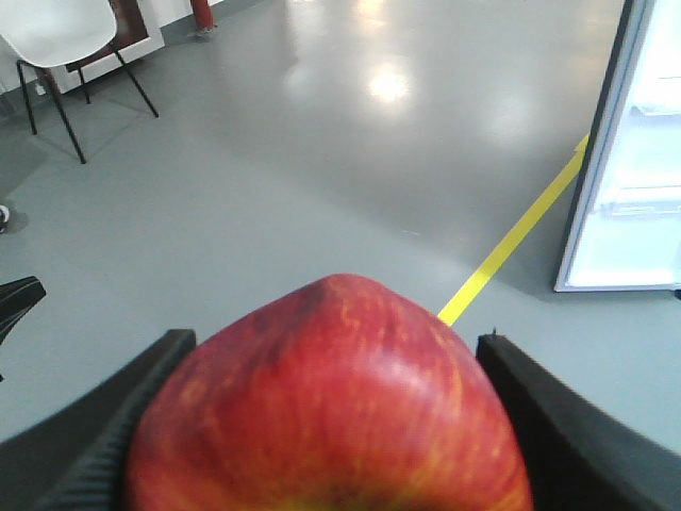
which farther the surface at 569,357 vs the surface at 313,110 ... The surface at 313,110.
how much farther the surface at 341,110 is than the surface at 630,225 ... 1.26 m.
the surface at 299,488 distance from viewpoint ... 0.08 m.
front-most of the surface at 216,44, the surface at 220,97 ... The surface at 220,97.
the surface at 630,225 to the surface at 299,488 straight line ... 1.52 m.
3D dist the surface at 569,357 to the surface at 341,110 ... 1.66 m.
